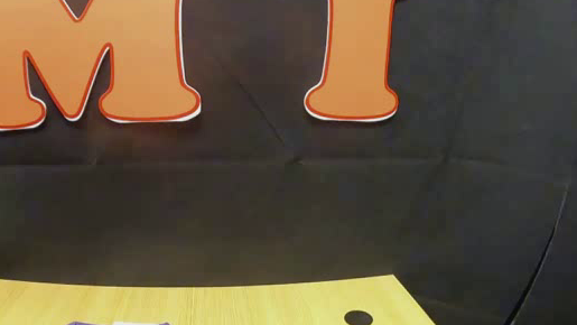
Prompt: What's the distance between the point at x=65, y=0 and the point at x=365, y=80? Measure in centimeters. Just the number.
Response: 46.6

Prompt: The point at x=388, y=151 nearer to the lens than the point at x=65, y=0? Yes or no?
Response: No

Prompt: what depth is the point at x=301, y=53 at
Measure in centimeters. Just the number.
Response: 51.3

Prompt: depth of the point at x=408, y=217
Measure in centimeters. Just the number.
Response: 68.4

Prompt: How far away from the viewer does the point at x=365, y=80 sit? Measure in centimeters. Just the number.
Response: 54.9

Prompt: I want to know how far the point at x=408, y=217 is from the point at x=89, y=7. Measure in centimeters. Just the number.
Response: 68.5

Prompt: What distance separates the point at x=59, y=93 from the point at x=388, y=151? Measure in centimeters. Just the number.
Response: 53.7

